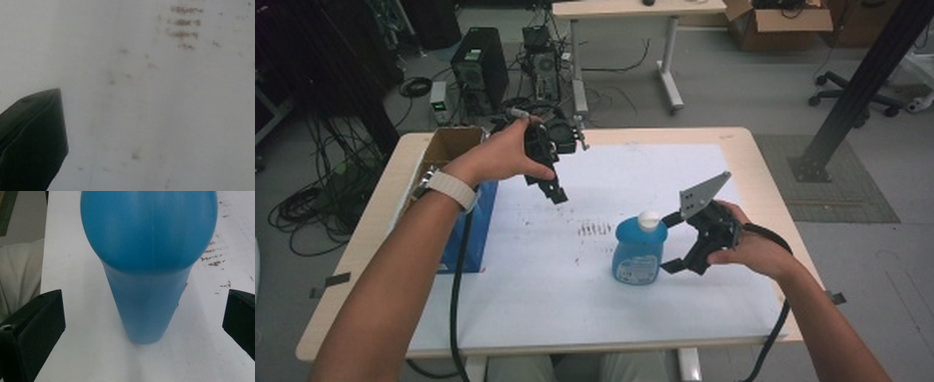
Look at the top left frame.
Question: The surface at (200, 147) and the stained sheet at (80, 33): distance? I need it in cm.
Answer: 15.8

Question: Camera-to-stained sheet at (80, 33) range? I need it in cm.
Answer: 28.6

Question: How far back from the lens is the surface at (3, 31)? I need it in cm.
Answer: 30.3

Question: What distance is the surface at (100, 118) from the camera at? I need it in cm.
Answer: 29.1

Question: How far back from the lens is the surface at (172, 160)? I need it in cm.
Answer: 28.0

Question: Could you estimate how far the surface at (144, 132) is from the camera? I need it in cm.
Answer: 28.3

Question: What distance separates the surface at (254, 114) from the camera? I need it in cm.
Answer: 25.8

